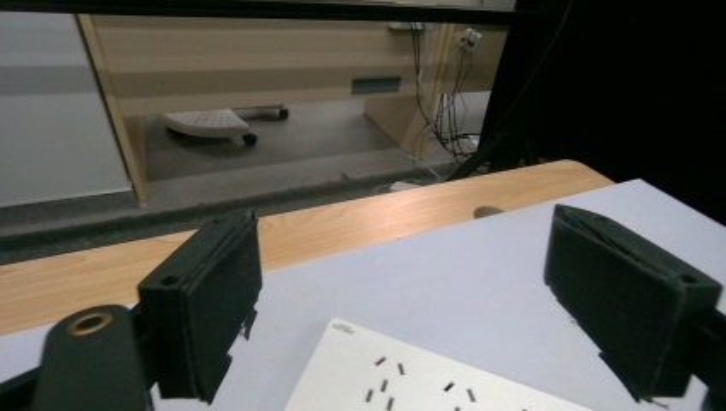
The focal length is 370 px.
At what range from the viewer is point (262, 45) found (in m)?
1.209

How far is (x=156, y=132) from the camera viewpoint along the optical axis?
1.751 metres

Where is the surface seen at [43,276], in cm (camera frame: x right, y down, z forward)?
(-27.2, 6.0, 31.3)

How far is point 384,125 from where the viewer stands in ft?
6.585

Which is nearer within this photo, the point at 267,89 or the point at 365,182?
the point at 267,89

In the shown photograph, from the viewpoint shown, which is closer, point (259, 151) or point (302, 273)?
point (302, 273)

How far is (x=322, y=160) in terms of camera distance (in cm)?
171.0

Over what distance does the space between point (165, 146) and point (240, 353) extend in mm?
1660

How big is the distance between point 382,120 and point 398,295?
1768 millimetres

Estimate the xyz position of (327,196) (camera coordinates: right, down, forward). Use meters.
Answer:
(-0.142, -0.039, 1.485)

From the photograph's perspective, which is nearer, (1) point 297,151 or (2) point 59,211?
(2) point 59,211

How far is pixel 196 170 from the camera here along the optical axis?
5.049ft

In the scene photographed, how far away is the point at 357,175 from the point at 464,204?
1185mm

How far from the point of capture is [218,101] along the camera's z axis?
1.262 m

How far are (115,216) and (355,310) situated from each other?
1279 millimetres

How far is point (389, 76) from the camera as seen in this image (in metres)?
1.464

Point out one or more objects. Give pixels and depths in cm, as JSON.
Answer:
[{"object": "power strip", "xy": [411, 381], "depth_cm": 22.6}]

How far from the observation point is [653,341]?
68 millimetres
